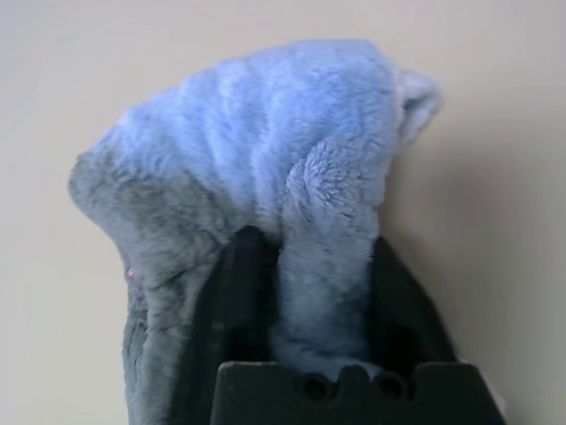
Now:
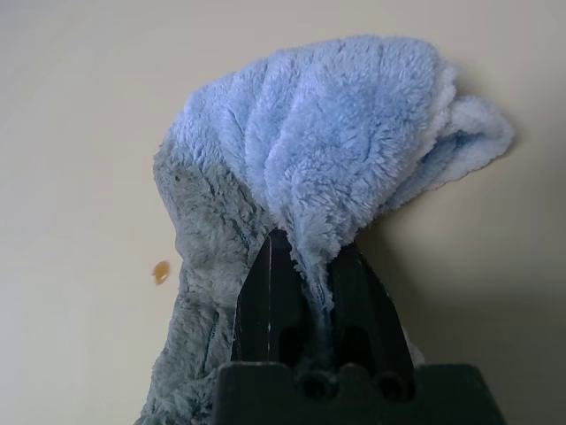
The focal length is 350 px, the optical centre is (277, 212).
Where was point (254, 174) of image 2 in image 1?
moved
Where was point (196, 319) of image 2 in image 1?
moved
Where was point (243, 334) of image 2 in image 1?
on the gripper
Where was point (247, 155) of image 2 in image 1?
moved
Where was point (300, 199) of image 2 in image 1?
moved
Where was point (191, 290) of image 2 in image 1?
moved
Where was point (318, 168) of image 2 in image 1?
moved
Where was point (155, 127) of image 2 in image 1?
out of view
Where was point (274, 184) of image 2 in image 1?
moved
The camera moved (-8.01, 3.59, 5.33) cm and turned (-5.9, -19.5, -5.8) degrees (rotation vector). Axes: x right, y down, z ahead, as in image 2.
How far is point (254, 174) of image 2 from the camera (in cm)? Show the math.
Match in image 1: it moved, so can't triangulate
Depth by eye ~ 10.9 cm
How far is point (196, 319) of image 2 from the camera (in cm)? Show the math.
Match in image 1: it moved, so can't triangulate
Depth by eye ~ 10.7 cm
